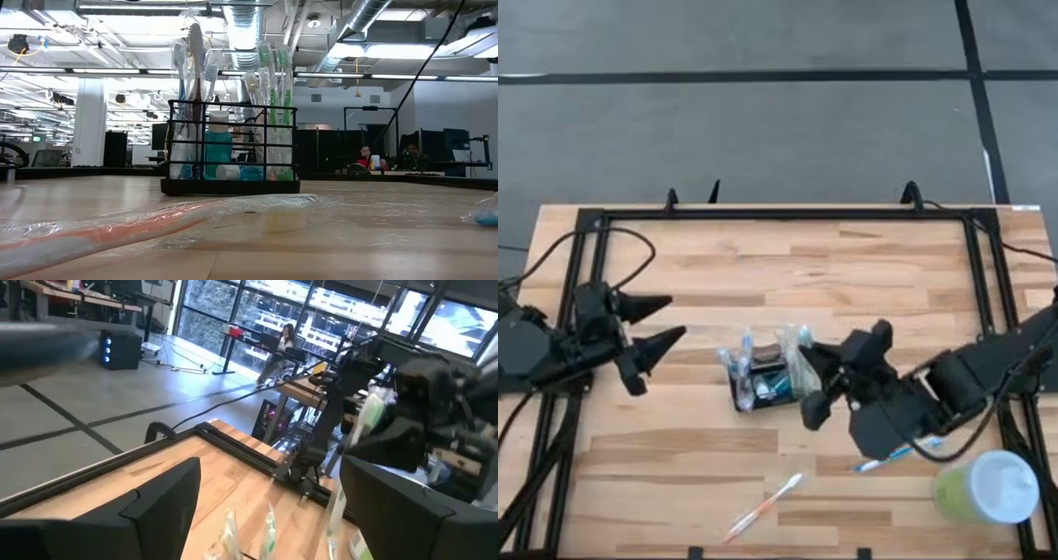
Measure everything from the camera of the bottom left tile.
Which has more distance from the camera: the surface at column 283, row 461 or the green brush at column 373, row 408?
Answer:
surface at column 283, row 461
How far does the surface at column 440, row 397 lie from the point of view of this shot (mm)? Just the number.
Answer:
265
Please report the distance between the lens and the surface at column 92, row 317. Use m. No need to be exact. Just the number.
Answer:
3.28
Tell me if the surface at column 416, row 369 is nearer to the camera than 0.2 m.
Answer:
no
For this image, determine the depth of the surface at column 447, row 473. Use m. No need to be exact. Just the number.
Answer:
0.25
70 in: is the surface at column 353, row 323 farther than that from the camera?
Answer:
yes
